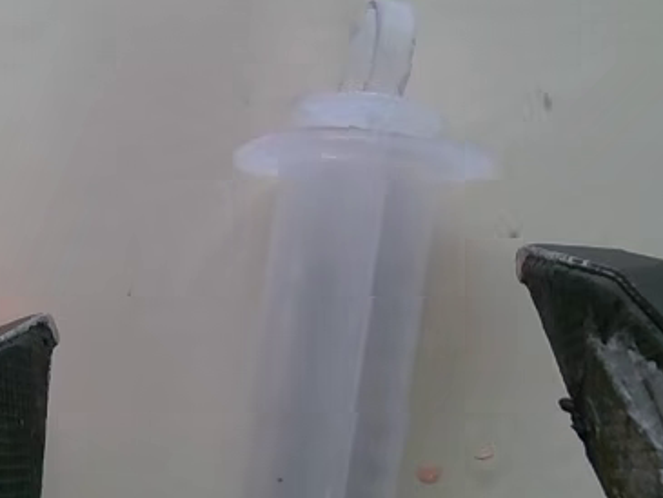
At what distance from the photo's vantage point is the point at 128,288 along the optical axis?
166 mm

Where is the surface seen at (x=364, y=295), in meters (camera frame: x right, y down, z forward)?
(0.006, 0.009, 0.146)

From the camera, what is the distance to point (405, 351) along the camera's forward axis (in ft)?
0.500

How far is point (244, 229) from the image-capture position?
0.541ft

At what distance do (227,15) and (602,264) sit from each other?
0.119 metres

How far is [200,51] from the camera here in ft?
0.568

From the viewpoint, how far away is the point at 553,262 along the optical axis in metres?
0.096

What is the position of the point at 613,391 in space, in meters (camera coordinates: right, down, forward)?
(0.030, 0.016, 0.083)

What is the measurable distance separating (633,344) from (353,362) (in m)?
0.073

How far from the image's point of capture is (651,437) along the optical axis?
0.248ft

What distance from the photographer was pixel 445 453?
0.511 feet

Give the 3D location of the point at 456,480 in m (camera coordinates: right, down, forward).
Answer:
(0.026, 0.049, 0.156)

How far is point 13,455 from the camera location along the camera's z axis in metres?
0.079

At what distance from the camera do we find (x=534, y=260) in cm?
10.2
